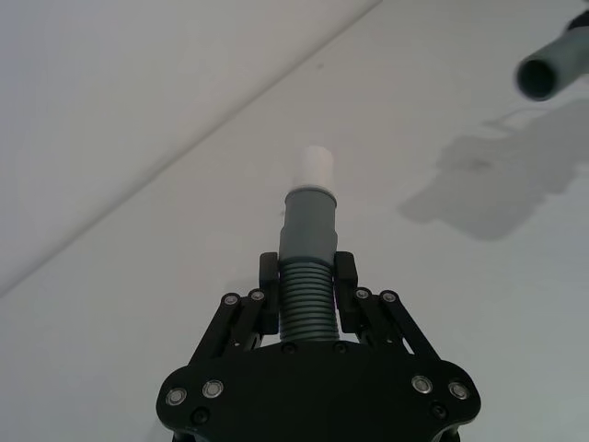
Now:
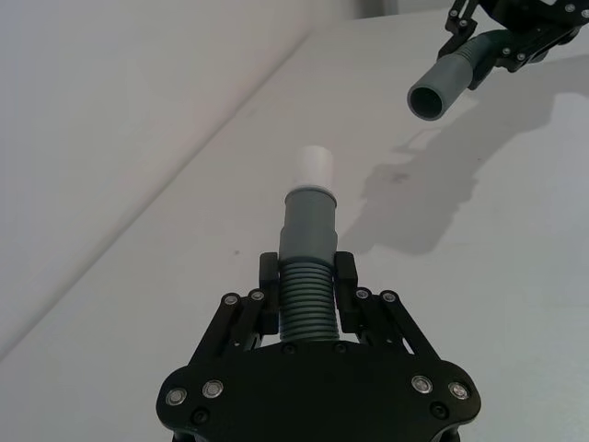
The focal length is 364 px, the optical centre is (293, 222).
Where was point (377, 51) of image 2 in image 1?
[479, 11]
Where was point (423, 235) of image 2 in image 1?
[506, 227]
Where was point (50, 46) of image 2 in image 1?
out of view
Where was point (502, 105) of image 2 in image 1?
out of view
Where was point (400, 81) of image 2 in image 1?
[502, 49]
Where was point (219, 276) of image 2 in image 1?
[263, 226]
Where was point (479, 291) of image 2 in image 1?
[568, 306]
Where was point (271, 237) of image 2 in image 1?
hidden
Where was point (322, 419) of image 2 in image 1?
on the gripper
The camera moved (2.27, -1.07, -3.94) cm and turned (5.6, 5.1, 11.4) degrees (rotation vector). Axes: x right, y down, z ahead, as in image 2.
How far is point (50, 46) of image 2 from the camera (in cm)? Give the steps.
In image 1: out of view, so can't triangulate
Estimated depth ~ 36.0 cm
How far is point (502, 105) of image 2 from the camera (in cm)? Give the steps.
In image 1: out of view, so can't triangulate
Estimated depth ~ 45.8 cm
